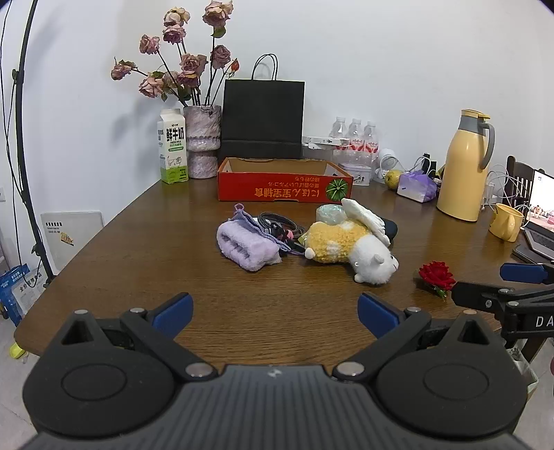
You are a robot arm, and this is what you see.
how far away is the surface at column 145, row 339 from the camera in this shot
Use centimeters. About 7 centimeters.
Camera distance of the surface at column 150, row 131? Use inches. About 32 inches.
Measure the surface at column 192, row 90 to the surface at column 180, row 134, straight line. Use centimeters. Approximately 14 centimeters.
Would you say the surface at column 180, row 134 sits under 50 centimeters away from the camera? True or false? False
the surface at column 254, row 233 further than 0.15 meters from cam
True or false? True
